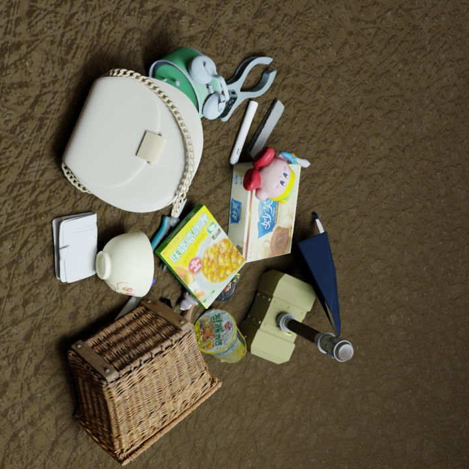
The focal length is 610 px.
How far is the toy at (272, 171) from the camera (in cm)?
122.4
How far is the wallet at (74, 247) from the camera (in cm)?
105.5
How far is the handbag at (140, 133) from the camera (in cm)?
99.6
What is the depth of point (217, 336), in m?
1.26
